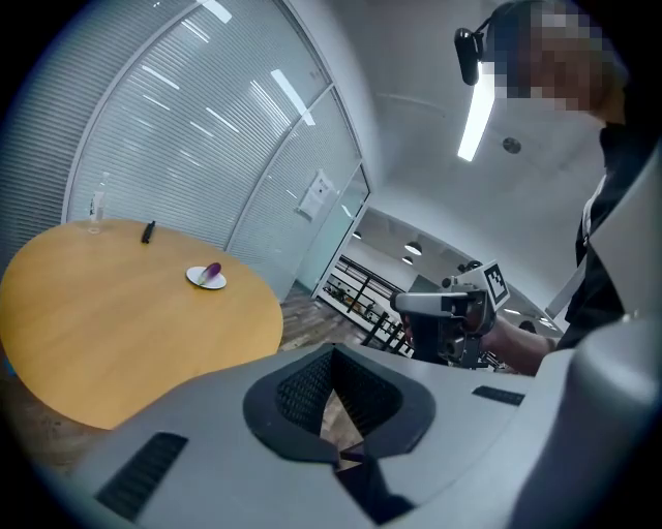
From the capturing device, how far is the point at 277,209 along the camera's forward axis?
133.5 centimetres

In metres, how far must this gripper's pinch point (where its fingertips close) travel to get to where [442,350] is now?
0.19

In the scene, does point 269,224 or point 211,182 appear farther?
point 269,224

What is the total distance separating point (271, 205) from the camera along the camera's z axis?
125.7 cm

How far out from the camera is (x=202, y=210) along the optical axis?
0.81 meters

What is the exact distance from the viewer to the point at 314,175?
1461mm

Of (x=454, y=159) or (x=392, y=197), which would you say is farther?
(x=392, y=197)

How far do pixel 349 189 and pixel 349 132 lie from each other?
83.1 centimetres

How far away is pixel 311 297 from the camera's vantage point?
292.2 centimetres

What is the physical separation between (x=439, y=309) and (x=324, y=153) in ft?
5.63

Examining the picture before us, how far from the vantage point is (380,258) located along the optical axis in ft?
15.41

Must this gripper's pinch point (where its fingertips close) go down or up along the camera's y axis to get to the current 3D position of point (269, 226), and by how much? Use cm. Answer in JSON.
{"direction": "up", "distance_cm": 41.2}

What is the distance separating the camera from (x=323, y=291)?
3.19 m

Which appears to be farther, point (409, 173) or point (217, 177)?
point (409, 173)

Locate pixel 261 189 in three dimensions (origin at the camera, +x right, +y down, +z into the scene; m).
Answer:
(-0.545, -0.599, 1.097)

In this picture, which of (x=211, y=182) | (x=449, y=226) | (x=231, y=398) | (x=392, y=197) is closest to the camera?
(x=231, y=398)

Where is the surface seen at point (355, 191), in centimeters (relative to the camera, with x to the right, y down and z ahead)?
(39.9, -121.4, 239.8)

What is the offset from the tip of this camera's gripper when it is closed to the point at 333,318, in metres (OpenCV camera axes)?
(0.038, 0.840, 2.443)

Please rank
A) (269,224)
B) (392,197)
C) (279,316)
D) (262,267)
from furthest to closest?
1. (392,197)
2. (262,267)
3. (269,224)
4. (279,316)

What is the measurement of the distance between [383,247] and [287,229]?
3.51 metres

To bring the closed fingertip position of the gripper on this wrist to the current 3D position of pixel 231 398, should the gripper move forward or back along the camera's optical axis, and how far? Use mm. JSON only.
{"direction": "back", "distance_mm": 63}

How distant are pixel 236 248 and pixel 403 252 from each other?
14.056 ft

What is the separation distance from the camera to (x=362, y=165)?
2.05 meters

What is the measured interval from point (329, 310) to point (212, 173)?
2.57 meters

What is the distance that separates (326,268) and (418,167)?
7.952 ft

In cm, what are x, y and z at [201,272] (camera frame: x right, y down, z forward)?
(-51.4, 2.6, 51.8)

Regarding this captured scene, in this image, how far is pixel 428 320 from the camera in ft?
0.64
